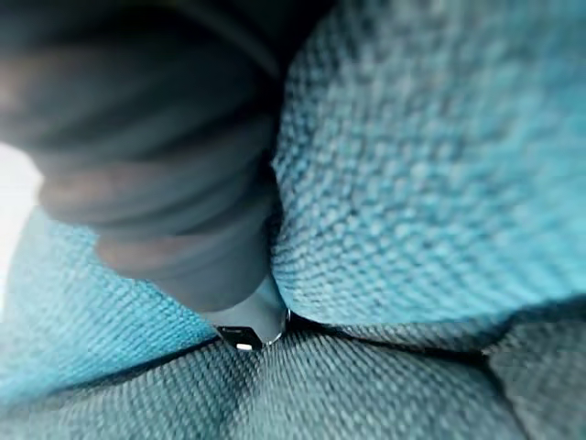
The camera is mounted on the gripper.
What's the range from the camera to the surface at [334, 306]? Close to 71 millimetres.
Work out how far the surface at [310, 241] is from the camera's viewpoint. Around 65 millimetres.
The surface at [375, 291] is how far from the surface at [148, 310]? Somewhere around 62 millimetres.
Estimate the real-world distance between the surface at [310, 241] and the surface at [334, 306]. Estimated: 19 millimetres.
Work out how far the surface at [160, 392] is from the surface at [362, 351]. approx 57 millimetres
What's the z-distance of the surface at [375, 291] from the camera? Maybe 64 millimetres.
